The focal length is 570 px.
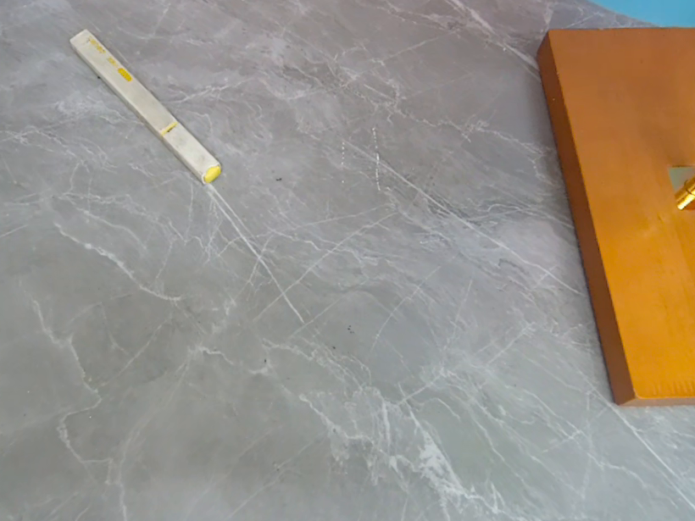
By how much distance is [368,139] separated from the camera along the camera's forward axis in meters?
0.345

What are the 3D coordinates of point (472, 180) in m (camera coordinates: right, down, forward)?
(0.071, -0.043, 0.339)

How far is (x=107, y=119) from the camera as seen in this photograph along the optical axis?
337mm

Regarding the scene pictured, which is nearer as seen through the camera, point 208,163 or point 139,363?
point 139,363

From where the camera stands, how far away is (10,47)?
353mm

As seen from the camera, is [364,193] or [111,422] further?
[364,193]

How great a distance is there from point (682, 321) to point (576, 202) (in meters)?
0.077

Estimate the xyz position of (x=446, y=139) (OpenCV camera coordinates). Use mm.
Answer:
(57, -67, 349)

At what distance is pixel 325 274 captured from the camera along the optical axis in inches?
12.12

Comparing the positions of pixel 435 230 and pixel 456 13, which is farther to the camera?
pixel 456 13

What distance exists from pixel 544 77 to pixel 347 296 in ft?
0.600

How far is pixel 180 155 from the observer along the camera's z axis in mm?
320

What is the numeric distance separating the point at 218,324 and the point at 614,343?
19.9 cm

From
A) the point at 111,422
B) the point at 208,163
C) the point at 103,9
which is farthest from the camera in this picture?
the point at 103,9

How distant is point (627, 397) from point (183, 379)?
215 millimetres

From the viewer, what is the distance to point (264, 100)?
0.351 metres

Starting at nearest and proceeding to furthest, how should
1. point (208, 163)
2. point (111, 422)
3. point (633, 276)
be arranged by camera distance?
point (111, 422) < point (633, 276) < point (208, 163)

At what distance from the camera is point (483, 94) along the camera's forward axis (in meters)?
0.364

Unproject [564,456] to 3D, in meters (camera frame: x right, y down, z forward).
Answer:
(0.102, 0.088, 0.280)

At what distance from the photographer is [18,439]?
0.261 meters

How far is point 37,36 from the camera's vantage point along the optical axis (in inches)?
14.10

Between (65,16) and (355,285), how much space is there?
25.6 centimetres

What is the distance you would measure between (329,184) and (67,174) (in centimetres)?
15.1
